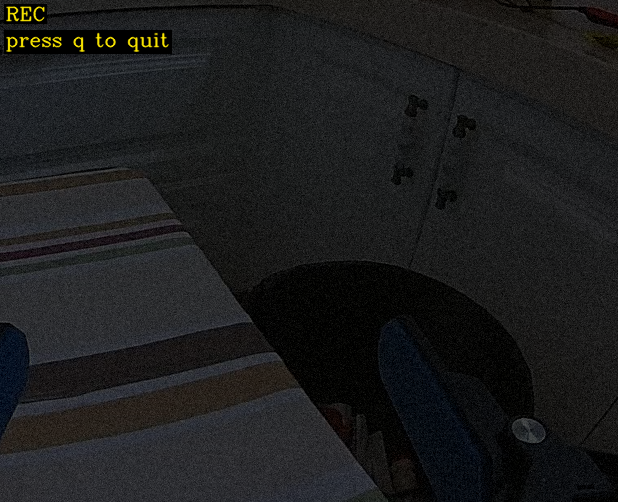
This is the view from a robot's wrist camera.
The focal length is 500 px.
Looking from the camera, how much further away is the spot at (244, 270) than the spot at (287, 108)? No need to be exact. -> The spot at (244, 270) is farther by 26 cm.
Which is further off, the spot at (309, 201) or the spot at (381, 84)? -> My answer is the spot at (309, 201).
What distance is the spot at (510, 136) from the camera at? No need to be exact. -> Its depth is about 51 cm.
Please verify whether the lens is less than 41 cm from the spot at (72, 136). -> No.
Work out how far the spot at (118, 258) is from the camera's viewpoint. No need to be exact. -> It's 35 cm away.
